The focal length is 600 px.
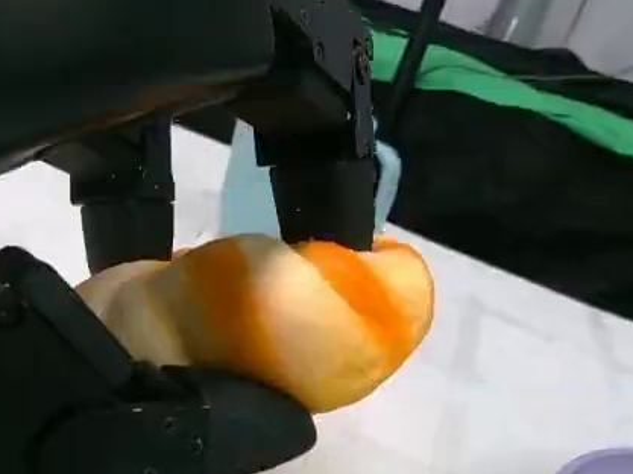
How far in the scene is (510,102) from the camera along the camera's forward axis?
693mm

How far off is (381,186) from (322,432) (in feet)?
0.465

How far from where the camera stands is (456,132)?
710 millimetres

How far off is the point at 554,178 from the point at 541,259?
93 mm

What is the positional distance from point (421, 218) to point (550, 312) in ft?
1.023

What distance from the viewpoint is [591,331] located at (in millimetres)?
428

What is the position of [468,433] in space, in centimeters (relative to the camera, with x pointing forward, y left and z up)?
(27.9, -7.0, -9.1)

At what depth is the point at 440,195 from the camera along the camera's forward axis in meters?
0.724

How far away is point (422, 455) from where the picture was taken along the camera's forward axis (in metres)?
0.256

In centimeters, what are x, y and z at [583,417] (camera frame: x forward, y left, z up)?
(32.4, -14.2, -9.6)

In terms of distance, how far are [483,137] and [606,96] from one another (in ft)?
1.029

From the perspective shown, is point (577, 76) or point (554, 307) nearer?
point (554, 307)

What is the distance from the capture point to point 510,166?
69.5 cm

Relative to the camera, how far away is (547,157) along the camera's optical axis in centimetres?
68.1

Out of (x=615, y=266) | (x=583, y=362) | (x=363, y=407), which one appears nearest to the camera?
(x=363, y=407)

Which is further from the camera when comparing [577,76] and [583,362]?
[577,76]

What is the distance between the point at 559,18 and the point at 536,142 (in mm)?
1398

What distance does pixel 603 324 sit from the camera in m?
0.446

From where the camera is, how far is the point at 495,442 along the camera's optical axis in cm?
28.0

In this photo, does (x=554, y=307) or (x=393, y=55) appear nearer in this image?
(x=554, y=307)

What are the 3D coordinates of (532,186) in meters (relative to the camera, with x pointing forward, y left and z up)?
(0.690, -0.244, 0.058)

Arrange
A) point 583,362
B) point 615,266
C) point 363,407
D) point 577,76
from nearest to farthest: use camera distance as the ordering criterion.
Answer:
point 363,407, point 583,362, point 615,266, point 577,76

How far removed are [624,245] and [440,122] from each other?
242mm
